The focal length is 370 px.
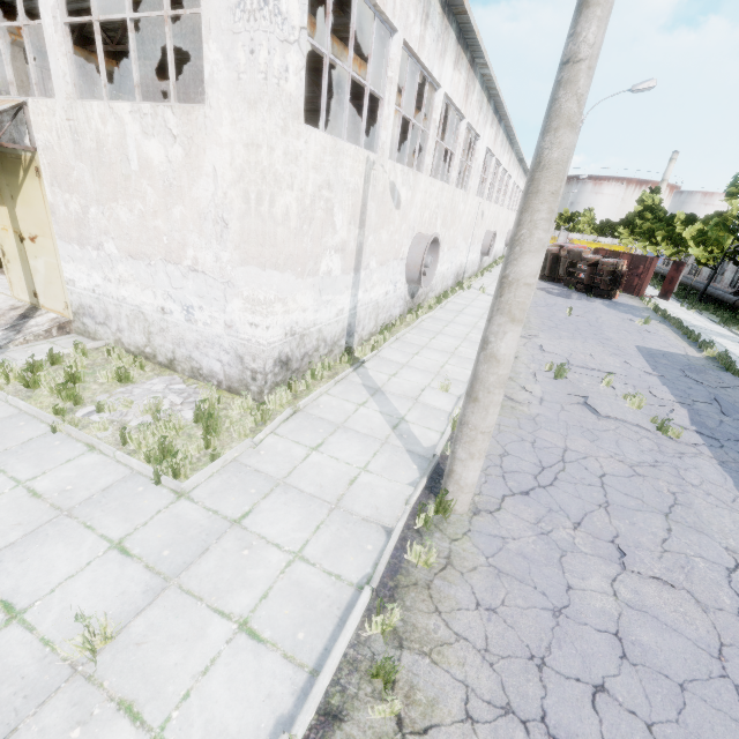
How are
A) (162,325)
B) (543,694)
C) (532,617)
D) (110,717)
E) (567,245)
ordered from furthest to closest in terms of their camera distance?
(567,245) > (162,325) > (532,617) > (543,694) > (110,717)

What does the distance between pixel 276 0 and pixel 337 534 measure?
7758 mm

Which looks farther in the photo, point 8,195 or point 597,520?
point 8,195

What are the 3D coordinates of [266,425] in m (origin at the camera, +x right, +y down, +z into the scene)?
(-2.05, 1.11, 7.34)

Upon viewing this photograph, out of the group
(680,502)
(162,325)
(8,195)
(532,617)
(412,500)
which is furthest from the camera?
(8,195)

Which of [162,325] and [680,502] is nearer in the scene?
[680,502]

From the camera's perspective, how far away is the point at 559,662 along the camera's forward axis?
4.01 metres

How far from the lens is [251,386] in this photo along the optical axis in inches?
314

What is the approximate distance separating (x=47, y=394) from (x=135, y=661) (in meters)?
6.14

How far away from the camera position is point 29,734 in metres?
3.01

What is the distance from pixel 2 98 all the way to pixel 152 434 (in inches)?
333

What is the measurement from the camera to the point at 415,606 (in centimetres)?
437

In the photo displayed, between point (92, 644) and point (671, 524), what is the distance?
26.8 ft

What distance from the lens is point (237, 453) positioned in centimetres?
638

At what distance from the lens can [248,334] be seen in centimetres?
751

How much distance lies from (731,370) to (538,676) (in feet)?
54.1

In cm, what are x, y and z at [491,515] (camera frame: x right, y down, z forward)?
(193, 232, 587)

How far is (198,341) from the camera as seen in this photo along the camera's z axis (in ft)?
26.9

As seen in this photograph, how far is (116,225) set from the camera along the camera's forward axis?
809 cm

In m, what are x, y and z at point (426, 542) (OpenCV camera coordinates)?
(0.73, 2.22, 4.75)

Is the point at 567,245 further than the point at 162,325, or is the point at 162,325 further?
the point at 567,245

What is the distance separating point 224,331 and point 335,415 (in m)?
2.93

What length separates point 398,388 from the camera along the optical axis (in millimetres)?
9500
